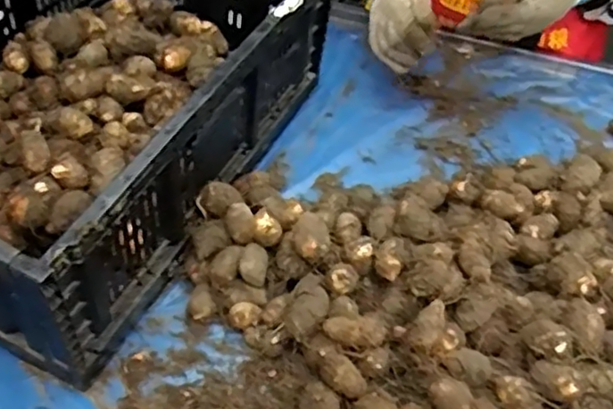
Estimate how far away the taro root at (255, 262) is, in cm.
71.6
